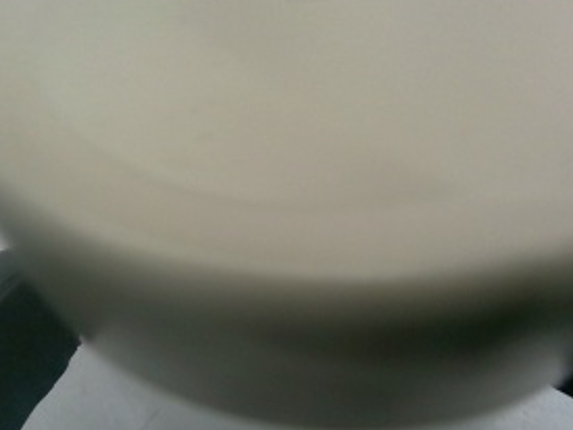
Looking through the camera, the surface at (69, 403) is about 13.2 centimeters away.
The surface at (7, 412) sits 6.4 centimeters from the camera.
distance from the surface at (140, 393) to the surface at (26, 357) is roughly 7.3 centimeters
As far as I can tell, the surface at (140, 393) is 13.3 centimeters from the camera.
The distance from the camera to the surface at (130, 418) is 12.9 centimeters.
